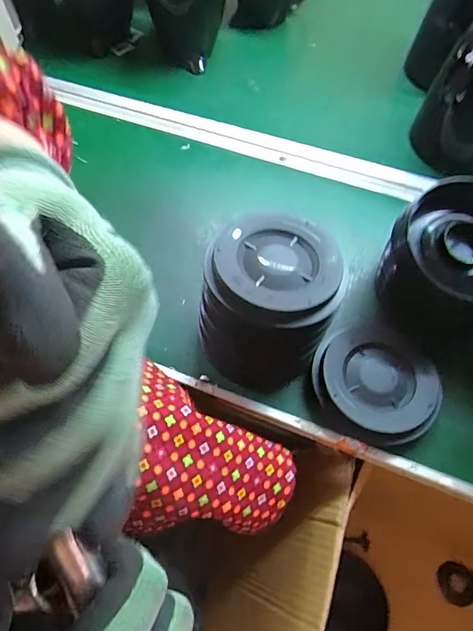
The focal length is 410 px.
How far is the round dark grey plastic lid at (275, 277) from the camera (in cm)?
34.9
